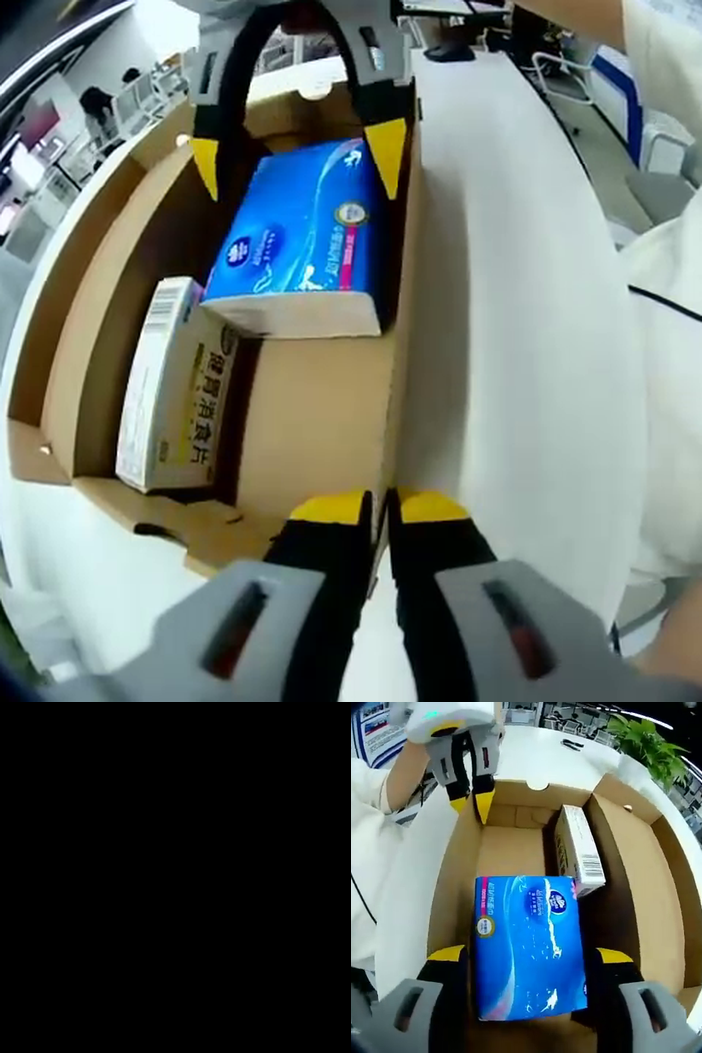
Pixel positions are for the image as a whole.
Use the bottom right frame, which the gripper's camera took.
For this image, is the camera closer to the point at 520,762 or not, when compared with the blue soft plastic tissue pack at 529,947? No
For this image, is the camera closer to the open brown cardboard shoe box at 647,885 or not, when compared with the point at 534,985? No
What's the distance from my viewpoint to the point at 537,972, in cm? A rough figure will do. 10 cm
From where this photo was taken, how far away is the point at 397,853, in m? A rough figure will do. 0.21 m
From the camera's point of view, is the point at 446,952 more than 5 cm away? Yes
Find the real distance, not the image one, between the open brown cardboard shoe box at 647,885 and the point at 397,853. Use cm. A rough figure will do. 37 cm
